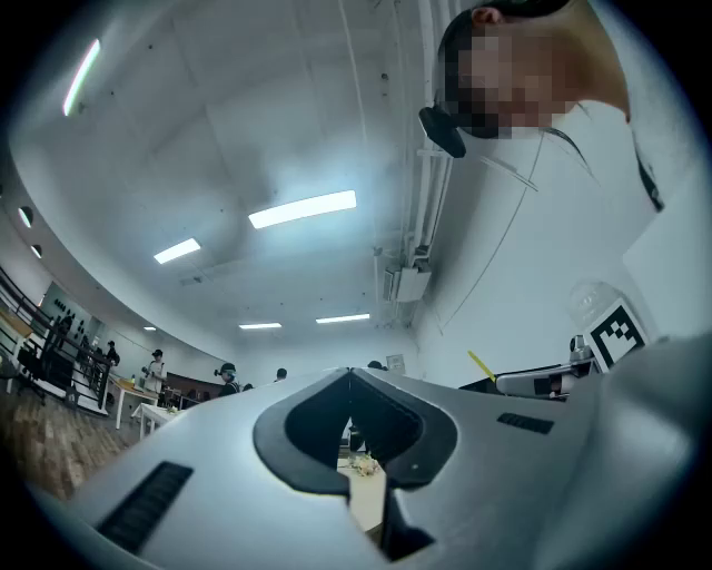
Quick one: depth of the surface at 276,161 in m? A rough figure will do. About 1.9 m from the camera.
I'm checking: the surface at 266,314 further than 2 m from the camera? yep
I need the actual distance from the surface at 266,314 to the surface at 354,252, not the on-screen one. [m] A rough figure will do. That's roughly 3.5 m.
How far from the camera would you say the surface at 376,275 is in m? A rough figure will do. Somewhere near 2.9 m.
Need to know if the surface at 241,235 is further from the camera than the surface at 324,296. nope
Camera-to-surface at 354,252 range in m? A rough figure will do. The surface at 354,252 sits about 3.0 m away.
